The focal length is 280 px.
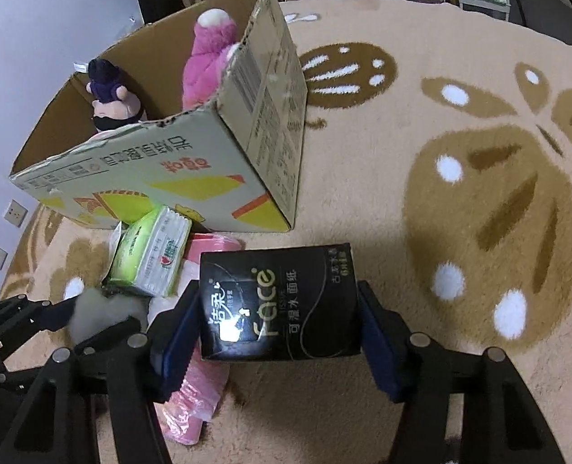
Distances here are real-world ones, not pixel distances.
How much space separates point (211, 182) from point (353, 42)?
0.245m

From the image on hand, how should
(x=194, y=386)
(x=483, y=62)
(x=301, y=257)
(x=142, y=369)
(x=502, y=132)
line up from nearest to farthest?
(x=142, y=369) → (x=301, y=257) → (x=194, y=386) → (x=502, y=132) → (x=483, y=62)

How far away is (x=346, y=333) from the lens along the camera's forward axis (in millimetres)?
98

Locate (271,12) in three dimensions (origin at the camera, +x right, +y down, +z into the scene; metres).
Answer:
(-0.008, -0.133, 0.132)

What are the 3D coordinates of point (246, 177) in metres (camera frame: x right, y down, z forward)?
(-0.018, -0.024, 0.123)

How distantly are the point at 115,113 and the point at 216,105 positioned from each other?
201 mm

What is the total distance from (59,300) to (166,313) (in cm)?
22.7

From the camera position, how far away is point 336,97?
218 mm

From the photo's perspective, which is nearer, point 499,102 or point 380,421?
point 380,421

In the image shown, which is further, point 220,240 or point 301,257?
point 220,240

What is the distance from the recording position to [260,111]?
121 mm

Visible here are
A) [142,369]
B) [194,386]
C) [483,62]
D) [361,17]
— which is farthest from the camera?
[361,17]

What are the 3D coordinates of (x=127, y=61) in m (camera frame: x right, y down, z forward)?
(-0.150, -0.159, 0.196)

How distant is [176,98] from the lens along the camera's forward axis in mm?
246

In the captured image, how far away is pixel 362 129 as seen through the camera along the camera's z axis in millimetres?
196

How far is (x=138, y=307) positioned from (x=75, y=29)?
120.9cm

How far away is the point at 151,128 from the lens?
0.303 feet

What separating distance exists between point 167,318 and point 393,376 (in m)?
0.072

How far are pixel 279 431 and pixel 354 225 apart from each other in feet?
0.423

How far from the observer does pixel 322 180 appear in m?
0.187

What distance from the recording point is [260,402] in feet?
0.441

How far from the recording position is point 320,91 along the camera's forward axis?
8.91 inches

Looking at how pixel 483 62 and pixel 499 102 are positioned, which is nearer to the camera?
pixel 499 102
